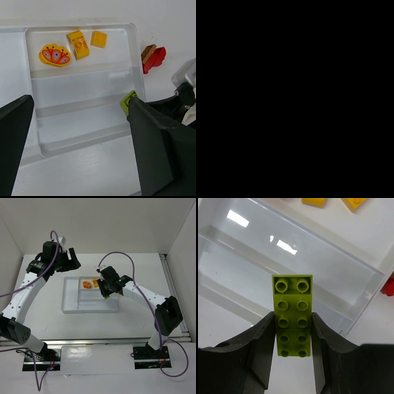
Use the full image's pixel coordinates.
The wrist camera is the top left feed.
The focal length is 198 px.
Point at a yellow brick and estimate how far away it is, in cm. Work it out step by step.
Position in the image: (78, 45)
Opposite edges: (73, 32), (84, 57)
Apparent span = √((84 − 73)² + (57 − 32)²) = 27 px
True span ≈ 6.0 cm
Distance = focal length × true span / apparent span = 198 × 6.0 / 27 = 44.0 cm
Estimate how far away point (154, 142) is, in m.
0.091
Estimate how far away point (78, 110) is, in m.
0.451
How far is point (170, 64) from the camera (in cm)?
56.5
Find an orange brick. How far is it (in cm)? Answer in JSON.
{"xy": [148, 51], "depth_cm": 51.4}
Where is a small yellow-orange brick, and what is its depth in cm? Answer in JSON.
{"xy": [98, 39], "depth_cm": 45.6}
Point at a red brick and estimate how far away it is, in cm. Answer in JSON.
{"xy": [157, 59], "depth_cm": 50.9}
